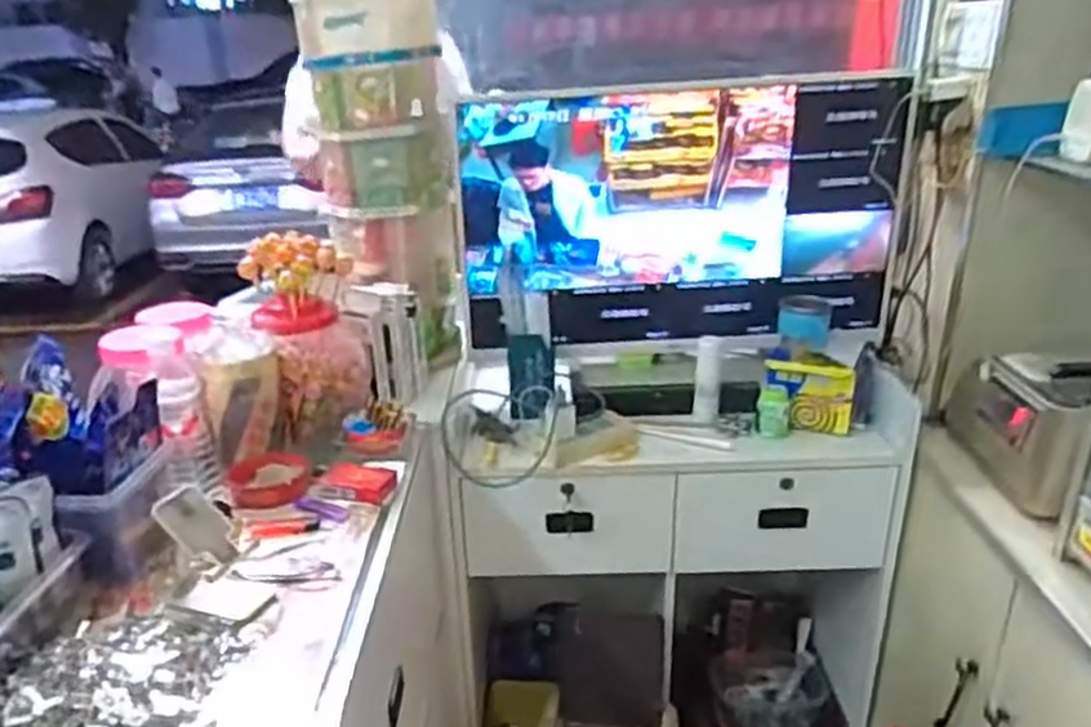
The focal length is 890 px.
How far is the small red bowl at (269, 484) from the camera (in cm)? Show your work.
Edges: (228, 491), (312, 470)
Real size ≈ 11.3 cm
Apparent size = √((312 − 228)² + (491 − 470)²) = 87 px
Distance = focal length × real size ÷ apparent size = 890 × 11.3 ÷ 87 = 115.6 cm
